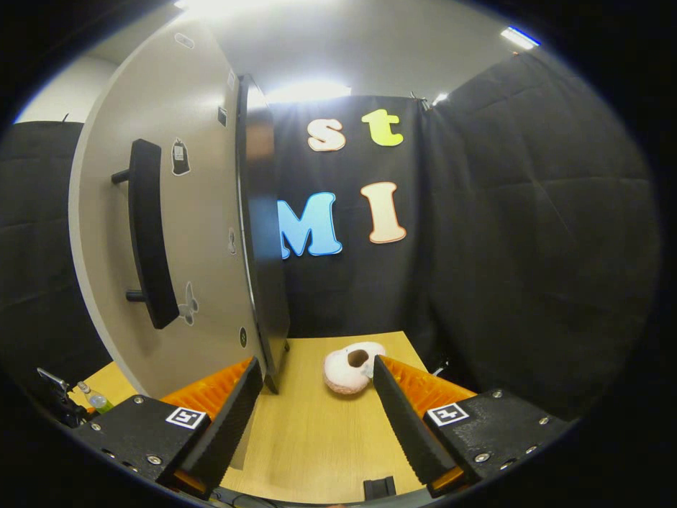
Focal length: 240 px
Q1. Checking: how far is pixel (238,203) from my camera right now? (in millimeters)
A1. Looks like 359 mm.

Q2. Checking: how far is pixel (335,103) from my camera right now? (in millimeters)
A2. Looks like 918 mm.

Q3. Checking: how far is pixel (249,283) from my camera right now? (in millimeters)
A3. Looks like 387 mm.

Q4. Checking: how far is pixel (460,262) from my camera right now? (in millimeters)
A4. Looks like 727 mm.

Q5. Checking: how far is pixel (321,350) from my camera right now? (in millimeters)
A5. Looks like 688 mm.

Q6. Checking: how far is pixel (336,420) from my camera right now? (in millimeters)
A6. Looks like 375 mm.

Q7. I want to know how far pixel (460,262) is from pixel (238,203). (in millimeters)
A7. My estimate is 711 mm.

